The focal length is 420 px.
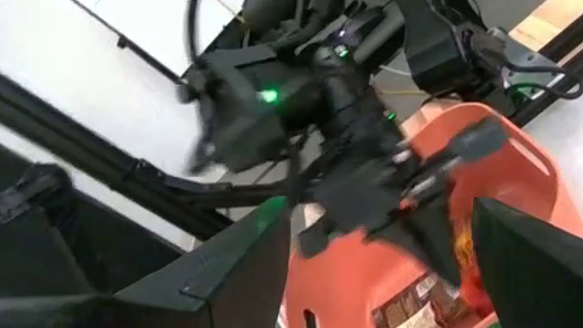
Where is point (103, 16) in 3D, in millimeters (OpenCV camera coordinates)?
(-1242, -991, 2892)

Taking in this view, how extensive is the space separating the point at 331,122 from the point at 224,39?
9.477 ft

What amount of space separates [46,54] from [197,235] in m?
3.057

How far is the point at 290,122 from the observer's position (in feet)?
0.887

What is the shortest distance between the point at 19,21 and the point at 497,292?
351.5 centimetres

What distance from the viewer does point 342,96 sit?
0.932 feet

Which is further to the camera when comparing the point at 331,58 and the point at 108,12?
the point at 108,12

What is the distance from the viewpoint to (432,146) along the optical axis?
0.418 metres

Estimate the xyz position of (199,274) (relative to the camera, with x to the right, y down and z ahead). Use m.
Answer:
(-0.014, 0.017, 0.069)

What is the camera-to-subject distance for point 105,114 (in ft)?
10.673

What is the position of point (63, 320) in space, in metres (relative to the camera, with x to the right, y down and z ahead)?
(-0.019, 0.013, 0.039)

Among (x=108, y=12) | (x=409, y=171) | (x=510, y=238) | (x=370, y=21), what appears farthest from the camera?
(x=108, y=12)

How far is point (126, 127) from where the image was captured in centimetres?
331.2

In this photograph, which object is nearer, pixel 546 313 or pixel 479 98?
pixel 546 313

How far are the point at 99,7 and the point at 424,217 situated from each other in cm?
311.1

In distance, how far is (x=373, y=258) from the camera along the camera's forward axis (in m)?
0.472

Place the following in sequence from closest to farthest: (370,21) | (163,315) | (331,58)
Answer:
(163,315) → (331,58) → (370,21)

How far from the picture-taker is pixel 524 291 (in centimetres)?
7.6

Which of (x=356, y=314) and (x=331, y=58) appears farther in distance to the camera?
(x=356, y=314)

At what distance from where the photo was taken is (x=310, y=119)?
29.0 centimetres

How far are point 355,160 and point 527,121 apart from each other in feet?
1.078

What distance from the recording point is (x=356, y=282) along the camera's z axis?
18.82 inches

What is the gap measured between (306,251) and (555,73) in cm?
36.4
